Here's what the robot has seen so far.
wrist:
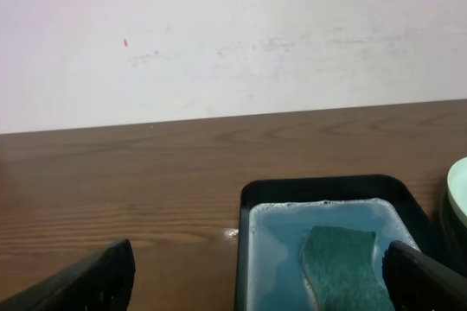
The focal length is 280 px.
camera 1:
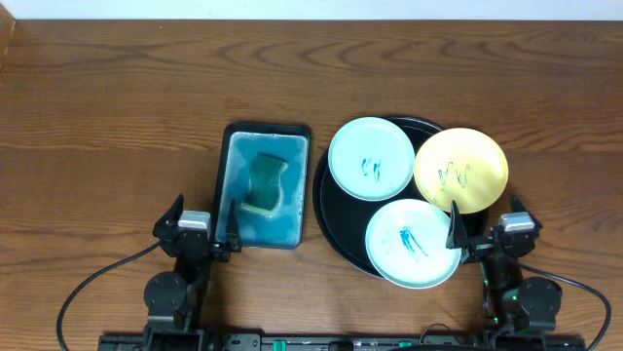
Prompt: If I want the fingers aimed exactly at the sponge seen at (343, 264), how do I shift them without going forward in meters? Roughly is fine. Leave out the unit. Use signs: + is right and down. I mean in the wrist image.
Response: [0.08, 0.13]

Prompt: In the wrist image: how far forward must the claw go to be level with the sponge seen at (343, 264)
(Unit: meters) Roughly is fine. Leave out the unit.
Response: 0.11

